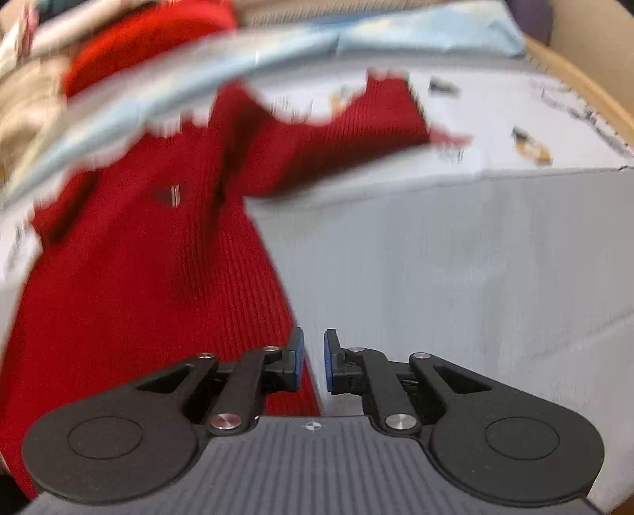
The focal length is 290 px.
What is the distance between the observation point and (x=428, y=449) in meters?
0.049

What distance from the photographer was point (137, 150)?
44.4 centimetres

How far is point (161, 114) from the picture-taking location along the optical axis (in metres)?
0.574

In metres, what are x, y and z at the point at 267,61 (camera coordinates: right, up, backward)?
(-0.109, 0.464, -0.548)

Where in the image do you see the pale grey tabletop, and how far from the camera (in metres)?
(456,258), 0.255 metres

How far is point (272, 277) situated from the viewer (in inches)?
10.95

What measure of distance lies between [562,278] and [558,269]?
0.011 metres

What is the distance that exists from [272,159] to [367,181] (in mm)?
113

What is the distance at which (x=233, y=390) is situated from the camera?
6.9cm

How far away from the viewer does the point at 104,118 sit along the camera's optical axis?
2.077 ft

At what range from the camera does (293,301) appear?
0.265 metres

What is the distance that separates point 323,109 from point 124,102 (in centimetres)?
67.0

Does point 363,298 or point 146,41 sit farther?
point 146,41

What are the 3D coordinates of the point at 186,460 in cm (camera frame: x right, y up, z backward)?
(-2.4, -3.6, -4.3)

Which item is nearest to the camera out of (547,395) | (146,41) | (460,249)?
(547,395)

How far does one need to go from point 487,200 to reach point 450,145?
0.330 ft

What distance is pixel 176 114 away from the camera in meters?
0.547
